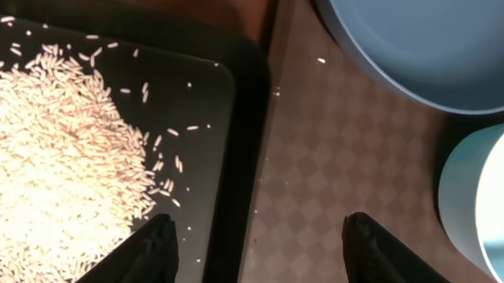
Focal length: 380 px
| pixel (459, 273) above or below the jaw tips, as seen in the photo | below |
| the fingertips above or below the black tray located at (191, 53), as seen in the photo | below |
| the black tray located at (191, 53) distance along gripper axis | 13.9 cm |
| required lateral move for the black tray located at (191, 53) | left |
